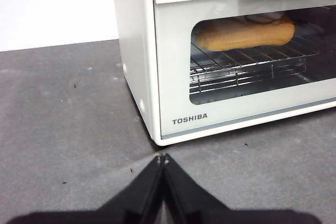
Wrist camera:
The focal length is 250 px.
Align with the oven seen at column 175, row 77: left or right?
right

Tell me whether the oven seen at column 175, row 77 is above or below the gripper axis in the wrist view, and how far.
up: 1.7 centimetres

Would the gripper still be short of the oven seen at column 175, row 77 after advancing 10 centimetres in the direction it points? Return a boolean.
true

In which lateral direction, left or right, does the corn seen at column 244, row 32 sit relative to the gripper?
right

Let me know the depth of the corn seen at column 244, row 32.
33.4 centimetres

